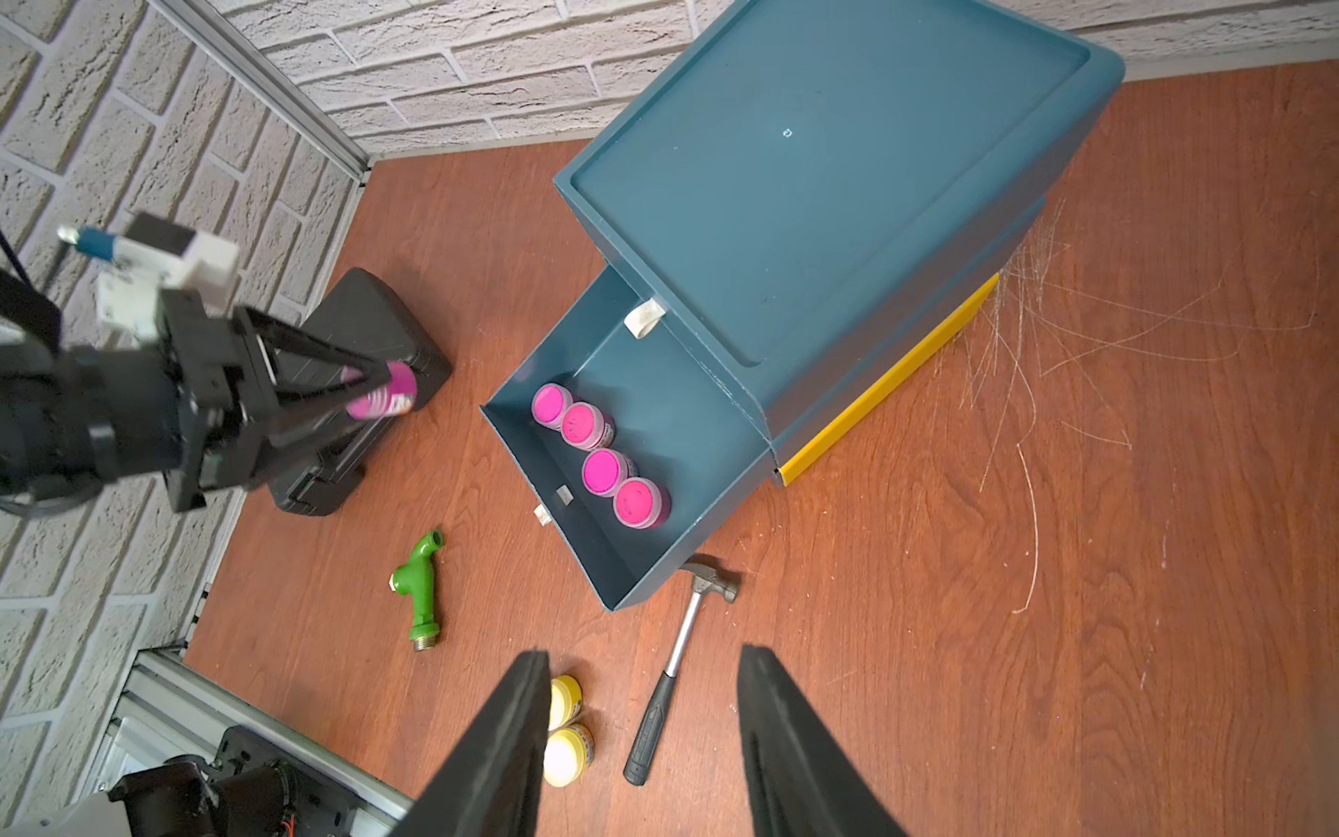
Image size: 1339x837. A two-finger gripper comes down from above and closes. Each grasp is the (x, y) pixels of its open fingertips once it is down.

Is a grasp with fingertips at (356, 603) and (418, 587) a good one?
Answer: No

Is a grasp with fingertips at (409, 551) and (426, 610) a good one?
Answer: No

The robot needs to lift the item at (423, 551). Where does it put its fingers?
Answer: [[386, 580], [450, 562]]

